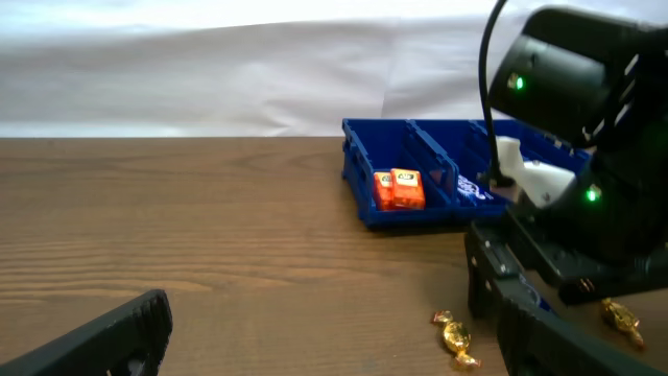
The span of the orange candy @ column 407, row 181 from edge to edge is 1.4 in.
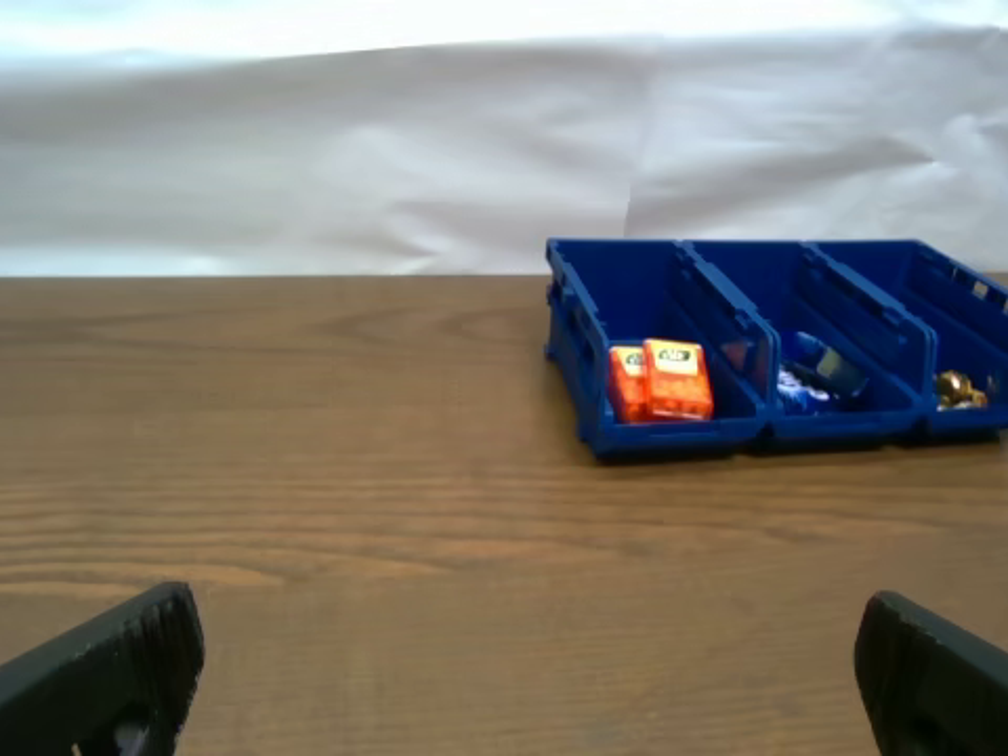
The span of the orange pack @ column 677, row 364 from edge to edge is 1.5 in.
